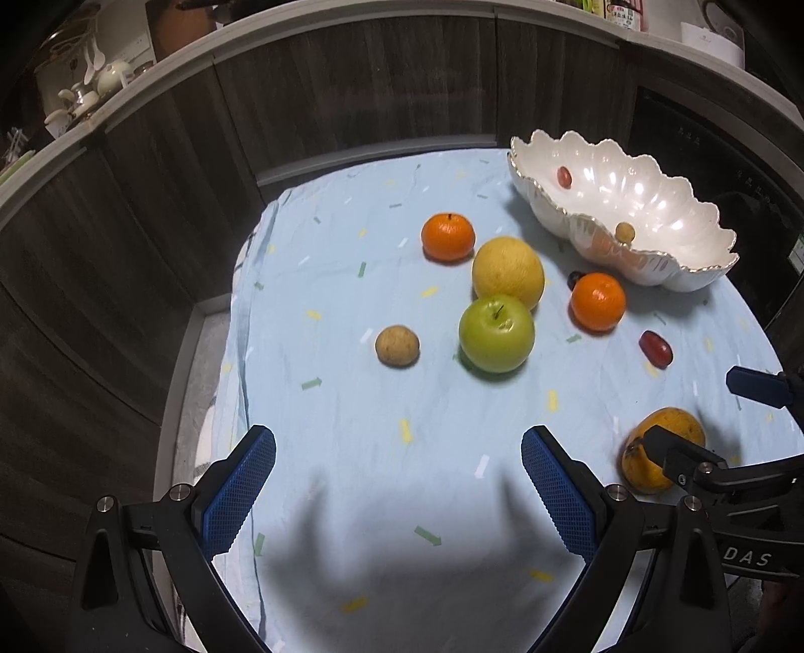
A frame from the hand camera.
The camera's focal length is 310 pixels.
* **the small tan fruit at x=397, y=343 width, estimated:** 1.1 inches
* **camera proximity the small tan fruit at x=397, y=343 vs the blue cloth at x=392, y=463:** The blue cloth
